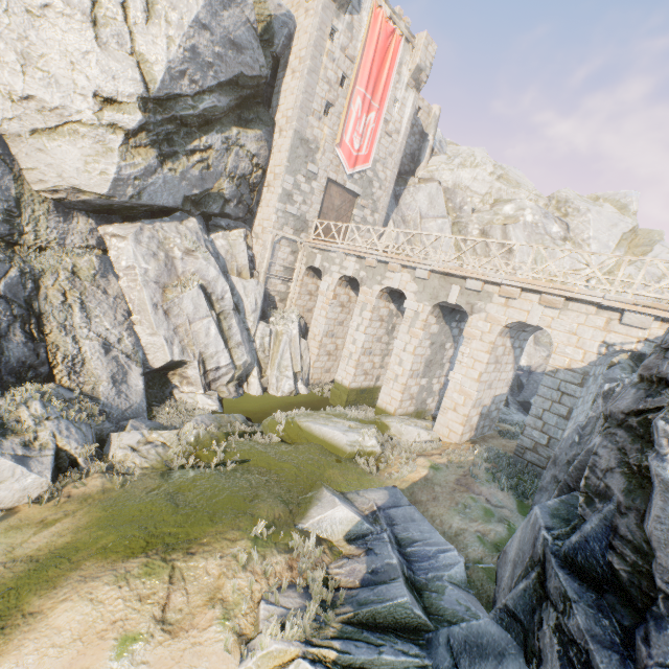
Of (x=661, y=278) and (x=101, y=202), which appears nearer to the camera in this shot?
(x=101, y=202)

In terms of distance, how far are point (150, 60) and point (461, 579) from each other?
19036 mm

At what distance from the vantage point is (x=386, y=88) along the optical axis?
21.1m

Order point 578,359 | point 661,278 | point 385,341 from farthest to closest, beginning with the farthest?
point 661,278 → point 385,341 → point 578,359

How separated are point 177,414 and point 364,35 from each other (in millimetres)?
22231

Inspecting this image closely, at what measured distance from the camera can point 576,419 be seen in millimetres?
11922

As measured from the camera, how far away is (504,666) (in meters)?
4.50

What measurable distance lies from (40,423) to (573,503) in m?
12.3

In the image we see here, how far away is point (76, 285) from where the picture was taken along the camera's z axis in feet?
40.2

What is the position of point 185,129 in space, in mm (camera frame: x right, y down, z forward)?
(-6645, -9163, 14922)

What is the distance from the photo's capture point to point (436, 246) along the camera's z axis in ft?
91.1

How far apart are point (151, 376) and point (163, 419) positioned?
7.30 feet

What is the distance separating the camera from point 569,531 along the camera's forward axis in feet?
16.5

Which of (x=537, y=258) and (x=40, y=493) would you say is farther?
(x=537, y=258)

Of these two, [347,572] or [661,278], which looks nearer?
[347,572]

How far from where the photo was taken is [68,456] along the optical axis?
8977 mm

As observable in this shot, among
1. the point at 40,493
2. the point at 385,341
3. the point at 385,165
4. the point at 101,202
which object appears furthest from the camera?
the point at 385,165

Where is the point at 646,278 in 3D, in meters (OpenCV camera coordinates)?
(25.00, -4.48, 26.80)

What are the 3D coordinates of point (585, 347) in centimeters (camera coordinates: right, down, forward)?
(791, 41, 1052)

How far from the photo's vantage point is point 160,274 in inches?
564

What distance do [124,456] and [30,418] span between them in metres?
2.47

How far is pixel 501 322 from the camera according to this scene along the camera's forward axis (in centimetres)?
1230

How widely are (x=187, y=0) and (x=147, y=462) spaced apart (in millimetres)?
17233
